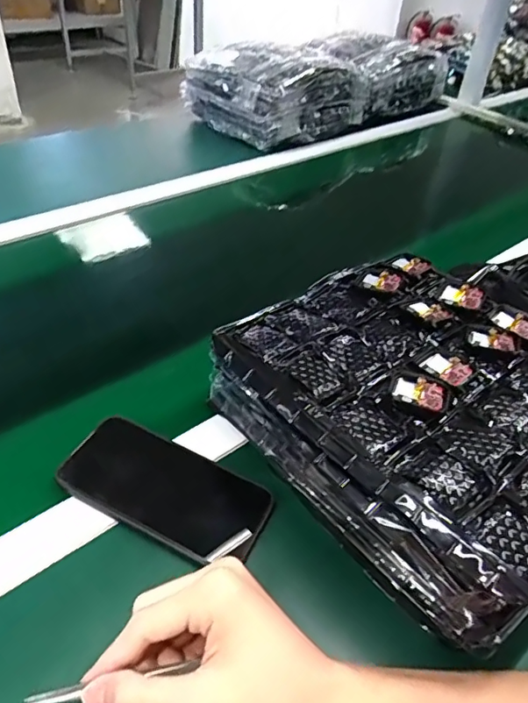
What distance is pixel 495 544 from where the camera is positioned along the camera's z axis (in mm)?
307

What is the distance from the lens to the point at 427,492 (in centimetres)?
32.5

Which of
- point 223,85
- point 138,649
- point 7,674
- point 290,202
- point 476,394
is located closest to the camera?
point 138,649

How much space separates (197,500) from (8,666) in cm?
29.4

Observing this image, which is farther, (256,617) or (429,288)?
(429,288)

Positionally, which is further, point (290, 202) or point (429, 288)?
point (290, 202)

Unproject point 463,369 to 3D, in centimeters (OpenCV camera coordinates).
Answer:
(15.6, 1.4, 41.6)

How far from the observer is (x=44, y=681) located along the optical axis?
1.728ft

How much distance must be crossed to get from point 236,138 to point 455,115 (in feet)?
2.16

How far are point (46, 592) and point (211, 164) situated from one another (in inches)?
37.14

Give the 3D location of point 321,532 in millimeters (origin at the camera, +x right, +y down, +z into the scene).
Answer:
(46, 143, 420)

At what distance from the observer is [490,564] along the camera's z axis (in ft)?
0.97

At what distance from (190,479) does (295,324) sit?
153 mm

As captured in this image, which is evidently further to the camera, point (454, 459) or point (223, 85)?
point (223, 85)

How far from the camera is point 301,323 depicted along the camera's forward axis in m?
0.45

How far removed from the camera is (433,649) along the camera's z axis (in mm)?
373

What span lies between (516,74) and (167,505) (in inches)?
72.91

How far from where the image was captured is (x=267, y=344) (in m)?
0.42

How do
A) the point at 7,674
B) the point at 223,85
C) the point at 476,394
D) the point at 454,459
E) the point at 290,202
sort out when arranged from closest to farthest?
the point at 454,459, the point at 476,394, the point at 7,674, the point at 223,85, the point at 290,202

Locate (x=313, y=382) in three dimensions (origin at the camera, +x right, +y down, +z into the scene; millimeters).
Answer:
(36, 23, 387)

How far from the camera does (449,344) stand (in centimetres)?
44.9

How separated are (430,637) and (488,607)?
0.09 meters

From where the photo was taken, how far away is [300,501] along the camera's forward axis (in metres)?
0.43
